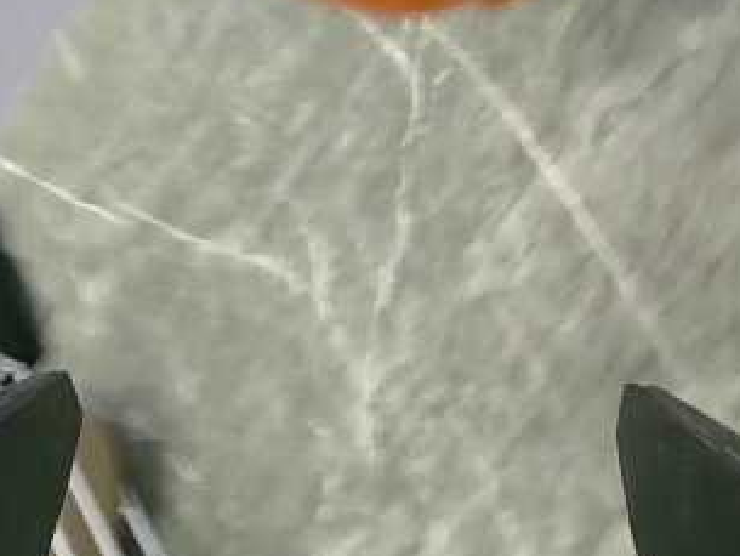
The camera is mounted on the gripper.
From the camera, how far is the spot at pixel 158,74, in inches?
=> 20.9 in from the camera.
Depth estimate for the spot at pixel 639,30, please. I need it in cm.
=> The depth is 35.2 cm.
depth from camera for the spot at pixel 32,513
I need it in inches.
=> It's 5.3 in away.
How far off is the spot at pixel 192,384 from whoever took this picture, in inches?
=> Close to 16.6 in.
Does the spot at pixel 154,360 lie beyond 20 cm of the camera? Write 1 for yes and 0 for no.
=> 1
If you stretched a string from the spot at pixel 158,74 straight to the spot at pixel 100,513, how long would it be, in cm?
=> Close to 27.1 cm.
